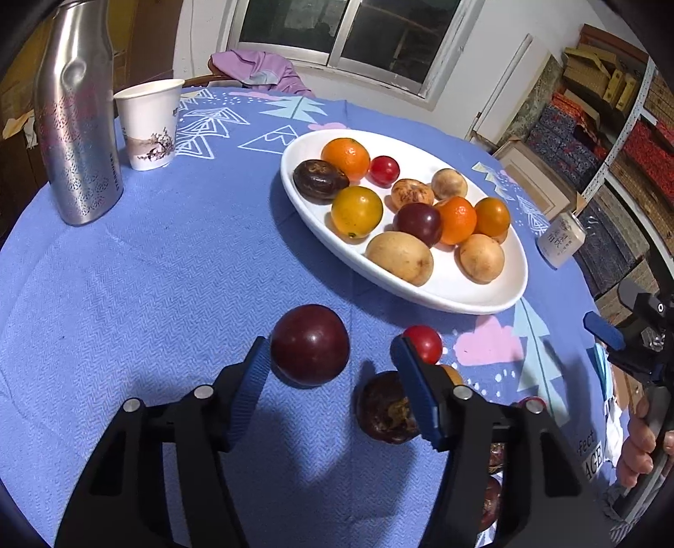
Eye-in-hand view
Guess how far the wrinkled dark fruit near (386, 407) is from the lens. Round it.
11 cm
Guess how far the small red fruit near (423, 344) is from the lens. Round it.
14 cm
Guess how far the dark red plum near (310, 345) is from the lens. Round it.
10 cm
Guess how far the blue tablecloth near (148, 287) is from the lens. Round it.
13 cm
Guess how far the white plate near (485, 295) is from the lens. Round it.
19 cm
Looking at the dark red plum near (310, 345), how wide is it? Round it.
4 cm
